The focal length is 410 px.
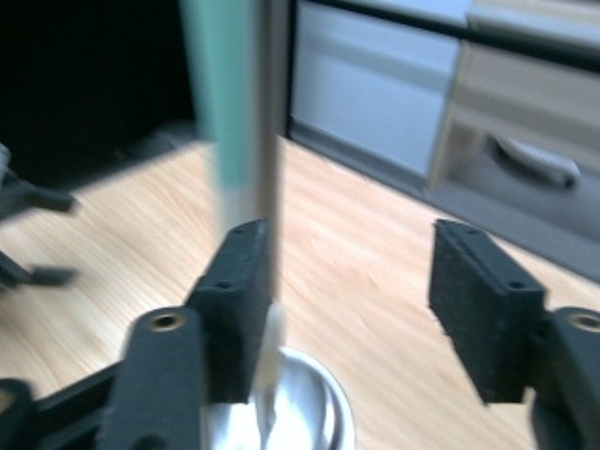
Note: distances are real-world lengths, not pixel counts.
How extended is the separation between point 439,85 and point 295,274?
1213mm

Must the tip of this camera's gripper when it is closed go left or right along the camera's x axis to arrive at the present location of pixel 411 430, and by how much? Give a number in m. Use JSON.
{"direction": "right", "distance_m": 0.082}

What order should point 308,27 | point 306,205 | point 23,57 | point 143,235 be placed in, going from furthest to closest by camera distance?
point 308,27, point 23,57, point 306,205, point 143,235

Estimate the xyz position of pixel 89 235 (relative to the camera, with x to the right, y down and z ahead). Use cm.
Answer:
(-26.6, 1.3, 52.6)

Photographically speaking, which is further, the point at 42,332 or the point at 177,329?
the point at 42,332

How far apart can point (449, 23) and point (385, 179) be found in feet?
2.48

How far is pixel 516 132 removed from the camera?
1360 millimetres

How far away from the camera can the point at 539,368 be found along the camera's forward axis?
0.07 meters

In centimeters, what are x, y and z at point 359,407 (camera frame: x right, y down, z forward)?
(5.3, 16.2, 35.9)

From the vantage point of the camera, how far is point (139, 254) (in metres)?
0.50

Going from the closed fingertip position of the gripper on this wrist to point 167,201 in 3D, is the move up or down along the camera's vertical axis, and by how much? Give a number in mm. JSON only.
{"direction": "up", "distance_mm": 40}

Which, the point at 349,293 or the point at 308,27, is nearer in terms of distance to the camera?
the point at 349,293

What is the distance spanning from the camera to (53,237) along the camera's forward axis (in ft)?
1.71

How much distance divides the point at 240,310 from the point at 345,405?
32.2 cm

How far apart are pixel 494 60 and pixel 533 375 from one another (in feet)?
4.83

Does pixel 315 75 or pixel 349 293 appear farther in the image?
pixel 315 75

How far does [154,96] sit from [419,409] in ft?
5.11

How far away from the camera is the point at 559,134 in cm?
127.5

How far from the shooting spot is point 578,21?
1060mm

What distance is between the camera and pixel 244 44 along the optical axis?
0.475 ft

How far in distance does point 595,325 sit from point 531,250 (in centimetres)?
159.9

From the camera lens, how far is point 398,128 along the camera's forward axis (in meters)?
1.62

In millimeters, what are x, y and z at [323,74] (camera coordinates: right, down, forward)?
(100, -638, 1715)

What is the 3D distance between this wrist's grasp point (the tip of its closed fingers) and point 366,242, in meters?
0.43

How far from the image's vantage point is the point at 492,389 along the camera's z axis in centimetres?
7.3

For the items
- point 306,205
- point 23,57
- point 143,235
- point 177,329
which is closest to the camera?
point 177,329

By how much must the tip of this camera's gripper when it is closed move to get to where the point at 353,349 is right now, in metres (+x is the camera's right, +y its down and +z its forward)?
(0.040, 0.118, 0.293)
